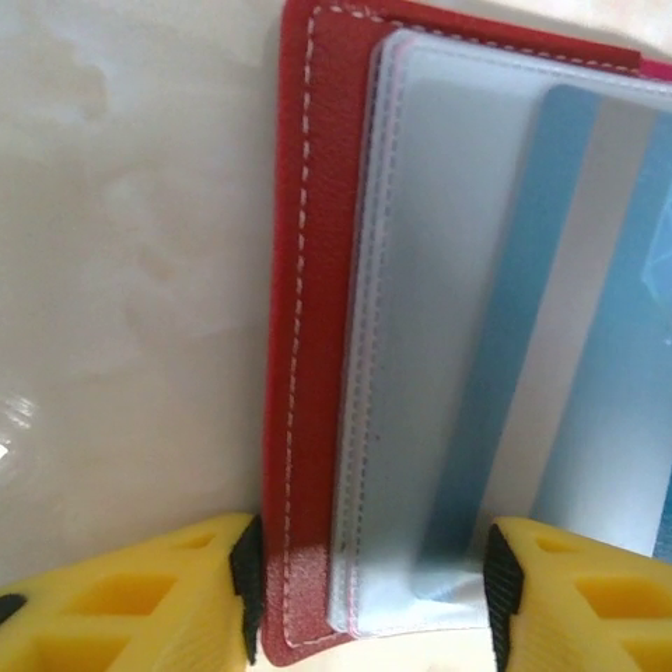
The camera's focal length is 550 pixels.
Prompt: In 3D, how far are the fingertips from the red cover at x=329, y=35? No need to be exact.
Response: About 0.08 m.

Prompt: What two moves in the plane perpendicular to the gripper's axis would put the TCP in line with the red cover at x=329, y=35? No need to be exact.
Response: 0.01 m to the left, 0.08 m up.

